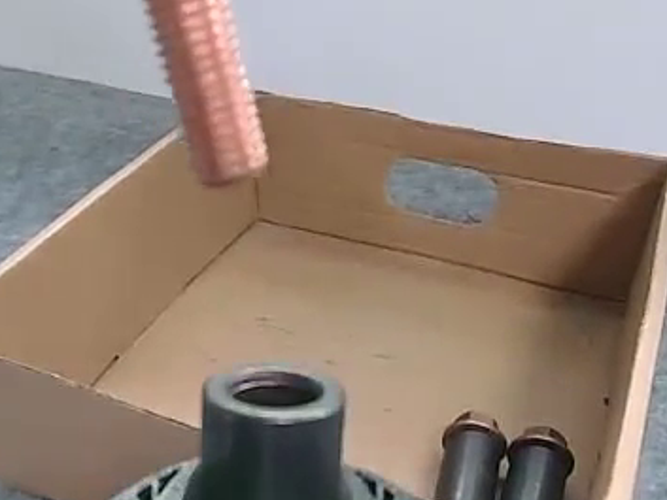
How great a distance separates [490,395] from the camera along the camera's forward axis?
304mm

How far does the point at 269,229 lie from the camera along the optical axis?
399mm

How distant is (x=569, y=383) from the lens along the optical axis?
1.019 feet

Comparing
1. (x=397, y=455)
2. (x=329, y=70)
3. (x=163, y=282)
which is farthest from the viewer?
(x=329, y=70)

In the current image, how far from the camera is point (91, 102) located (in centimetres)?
52.3

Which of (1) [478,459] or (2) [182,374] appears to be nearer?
(1) [478,459]

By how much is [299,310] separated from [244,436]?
0.242 m

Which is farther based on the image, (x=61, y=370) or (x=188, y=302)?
(x=188, y=302)

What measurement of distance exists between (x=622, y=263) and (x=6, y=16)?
1.331 ft

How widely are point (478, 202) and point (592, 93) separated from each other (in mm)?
86

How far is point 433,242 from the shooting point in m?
0.380

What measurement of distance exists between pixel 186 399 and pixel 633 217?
0.625ft

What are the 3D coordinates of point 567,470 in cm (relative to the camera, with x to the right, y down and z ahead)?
(7.2, 6.8, 25.4)

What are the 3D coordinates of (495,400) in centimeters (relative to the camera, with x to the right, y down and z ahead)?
(5.9, 5.4, 30.1)

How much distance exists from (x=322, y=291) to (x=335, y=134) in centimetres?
6.9

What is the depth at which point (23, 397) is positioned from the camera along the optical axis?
23.0cm

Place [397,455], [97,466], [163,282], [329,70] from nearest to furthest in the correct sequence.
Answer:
[97,466] < [397,455] < [163,282] < [329,70]

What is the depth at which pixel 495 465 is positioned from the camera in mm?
257

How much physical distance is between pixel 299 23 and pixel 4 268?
28.3cm

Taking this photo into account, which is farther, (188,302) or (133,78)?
(133,78)

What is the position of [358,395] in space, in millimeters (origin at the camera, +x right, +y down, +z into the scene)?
(9, 52, 302)

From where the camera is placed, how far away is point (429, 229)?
37.8 centimetres

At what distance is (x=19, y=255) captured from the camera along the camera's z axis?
0.259 meters
